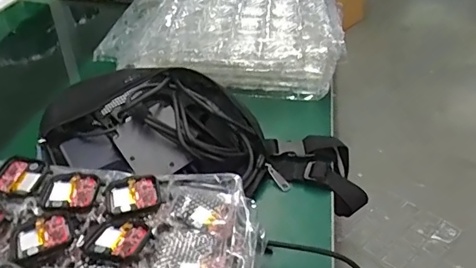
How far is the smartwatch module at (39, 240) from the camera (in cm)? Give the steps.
Opposite edges: (13, 255), (72, 234)
True span ≈ 4.6 cm
Span in the image = √((72 - 13)² + (255 - 234)²) = 63 px
Focal length ≈ 440 px
Depth = focal length × true span / span in the image = 440 × 4.6 / 63 = 32.1 cm
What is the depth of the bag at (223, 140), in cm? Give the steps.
Opposite edges: (39, 132), (365, 191)
True span ≈ 41.6 cm
Span in the image = √((365 - 39)² + (191 - 132)²) = 331 px
Depth = focal length × true span / span in the image = 440 × 41.6 / 331 = 55.3 cm
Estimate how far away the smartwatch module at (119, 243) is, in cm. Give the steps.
Opposite edges: (82, 248), (148, 229)
True span ≈ 5.1 cm
Span in the image = √((148 - 82)² + (248 - 229)²) = 69 px
Depth = focal length × true span / span in the image = 440 × 5.1 / 69 = 32.5 cm
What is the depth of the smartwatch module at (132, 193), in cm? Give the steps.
Opposite edges: (105, 195), (159, 195)
True span ≈ 4.4 cm
Span in the image = 159 - 105 = 54 px
Depth = focal length × true span / span in the image = 440 × 4.4 / 54 = 35.9 cm
